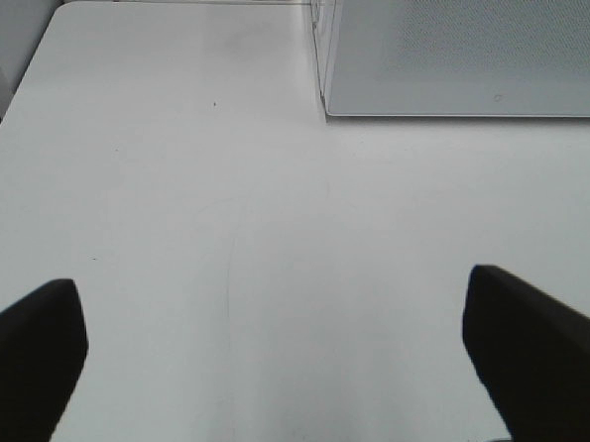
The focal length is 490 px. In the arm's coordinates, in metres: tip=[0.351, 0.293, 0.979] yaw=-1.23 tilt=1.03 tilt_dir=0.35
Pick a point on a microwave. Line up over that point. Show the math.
Microwave: at (395, 56)
Spot straight below the gripper: below the picture
Error right in the picture ≈ 0.118 m
Error up in the picture ≈ 0.369 m
Picture right, in the arm's axes = (cos(yaw), sin(yaw)) = (cos(-1.23), sin(-1.23)) = (0.334, -0.942)
Picture up, in the arm's axes = (-sin(yaw), cos(yaw)) = (0.942, 0.334)
Move = error right × picture right + error up × picture up = 0.118 × (0.334, -0.942) + 0.369 × (0.942, 0.334) = (0.387, 0.012) m
Goal = tip + move = (0.351, 0.293) + (0.387, 0.012) = (0.738, 0.305) m
Distance to move = √(0.387² + 0.012²) = 0.387 m
Lined up to begin with (within 0.02 m)? 0.387 ≥ 0.02, so no
